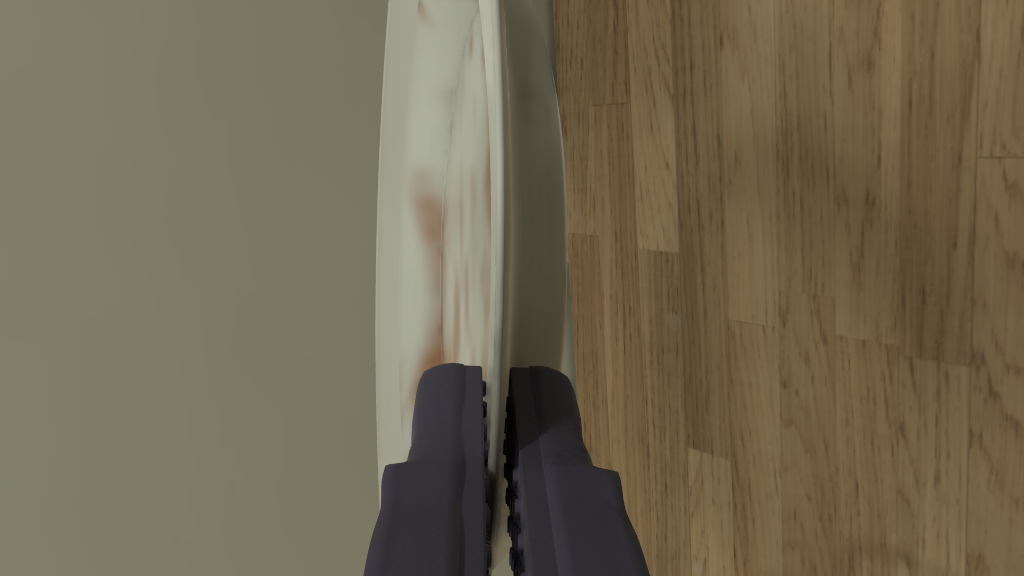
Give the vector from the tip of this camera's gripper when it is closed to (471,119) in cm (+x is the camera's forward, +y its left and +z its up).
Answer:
(9.6, 0.8, 7.1)

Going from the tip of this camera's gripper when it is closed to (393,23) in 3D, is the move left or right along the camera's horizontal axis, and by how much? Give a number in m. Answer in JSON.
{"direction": "left", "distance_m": 0.038}

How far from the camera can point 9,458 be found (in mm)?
513

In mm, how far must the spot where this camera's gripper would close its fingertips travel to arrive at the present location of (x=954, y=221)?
419

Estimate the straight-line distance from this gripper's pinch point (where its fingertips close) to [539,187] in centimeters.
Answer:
4.2

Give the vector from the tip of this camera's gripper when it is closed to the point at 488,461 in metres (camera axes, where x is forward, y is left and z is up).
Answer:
(-0.037, 0.000, -0.003)

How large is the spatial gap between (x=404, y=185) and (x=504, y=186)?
0.206 m

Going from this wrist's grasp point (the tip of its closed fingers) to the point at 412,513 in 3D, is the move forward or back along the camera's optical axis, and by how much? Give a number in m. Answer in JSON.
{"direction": "back", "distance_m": 0.052}

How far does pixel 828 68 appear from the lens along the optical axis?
1.781 ft

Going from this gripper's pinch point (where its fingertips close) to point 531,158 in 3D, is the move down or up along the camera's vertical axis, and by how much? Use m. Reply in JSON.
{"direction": "up", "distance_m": 0.046}

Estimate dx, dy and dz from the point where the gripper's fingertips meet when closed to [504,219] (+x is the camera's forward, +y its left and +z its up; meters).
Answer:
(-0.041, -0.002, 0.031)

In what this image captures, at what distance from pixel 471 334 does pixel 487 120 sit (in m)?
0.061

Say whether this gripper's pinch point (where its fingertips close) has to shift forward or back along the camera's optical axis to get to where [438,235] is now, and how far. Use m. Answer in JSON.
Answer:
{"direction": "forward", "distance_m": 0.155}

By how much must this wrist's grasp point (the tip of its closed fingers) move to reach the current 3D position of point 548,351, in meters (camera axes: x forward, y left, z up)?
(0.010, -0.010, 0.010)

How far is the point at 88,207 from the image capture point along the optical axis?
1.723 ft

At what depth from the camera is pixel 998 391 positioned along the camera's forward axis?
0.498 metres

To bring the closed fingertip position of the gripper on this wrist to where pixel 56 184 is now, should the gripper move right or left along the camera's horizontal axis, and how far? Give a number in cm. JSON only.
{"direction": "left", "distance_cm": 25.4}

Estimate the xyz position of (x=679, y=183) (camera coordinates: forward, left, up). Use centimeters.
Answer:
(64.9, -12.0, 7.5)

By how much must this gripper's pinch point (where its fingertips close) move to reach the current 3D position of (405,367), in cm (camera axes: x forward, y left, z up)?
(15.9, 3.5, -0.7)
